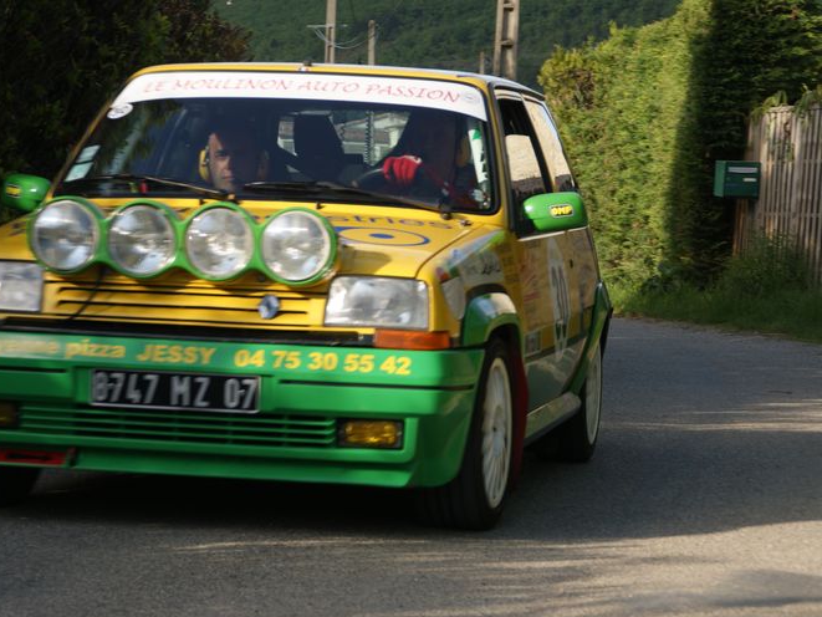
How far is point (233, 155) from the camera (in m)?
7.715
